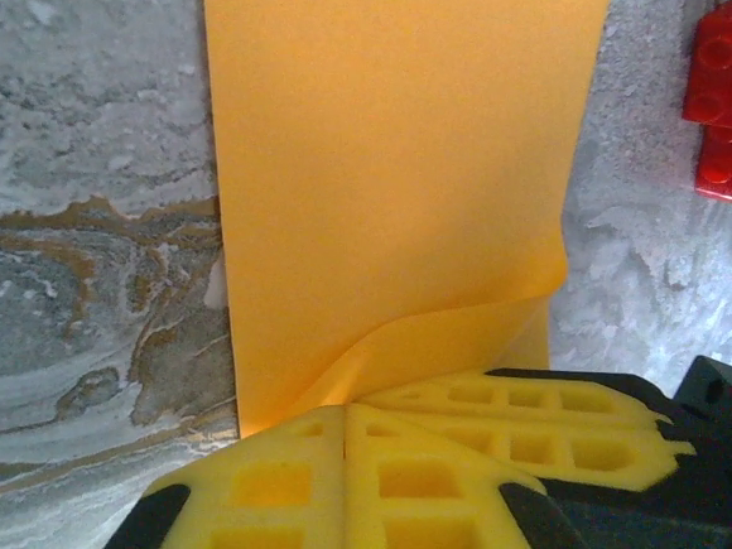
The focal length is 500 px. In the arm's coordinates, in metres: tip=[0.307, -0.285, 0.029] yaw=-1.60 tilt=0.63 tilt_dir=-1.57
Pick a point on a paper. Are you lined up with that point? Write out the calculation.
Paper: pixel (399, 85)
Going straight down, the gripper lands at: (302, 392)
Gap right in the image ≈ 0.022 m
Gap up in the image ≈ 0.060 m
Image right, in the arm's axes = (cos(yaw), sin(yaw)) = (cos(-1.60), sin(-1.60)) = (-0.029, -1.000)
Image up, in the arm's axes = (-sin(yaw), cos(yaw)) = (1.000, -0.029)
Move = gap right × image right + gap up × image up = 0.022 × (-0.029, -1.000) + 0.060 × (1.000, -0.029) = (0.059, -0.024) m
Goal = tip + move = (0.307, -0.285) + (0.059, -0.024) = (0.366, -0.309) m
Length of the move = √(0.059² + (-0.024)²) = 0.064 m
Lined up (within 0.02 m)? 0.064 ≥ 0.02, so no
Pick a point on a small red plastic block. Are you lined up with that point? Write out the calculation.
Small red plastic block: pixel (708, 100)
Going straight down, the gripper lands at: (302, 392)
Gap right in the image ≈ 0.141 m
Gap up in the image ≈ 0.048 m
Image right, in the arm's axes = (cos(yaw), sin(yaw)) = (cos(-1.60), sin(-1.60)) = (-0.029, -1.000)
Image up, in the arm's axes = (-sin(yaw), cos(yaw)) = (1.000, -0.029)
Move = gap right × image right + gap up × image up = 0.141 × (-0.029, -1.000) + 0.048 × (1.000, -0.029) = (0.044, -0.142) m
Goal = tip + move = (0.307, -0.285) + (0.044, -0.142) = (0.351, -0.427) m
Length of the move = √(0.044² + (-0.142)²) = 0.149 m
Lined up (within 0.02 m)? 0.149 ≥ 0.02, so no
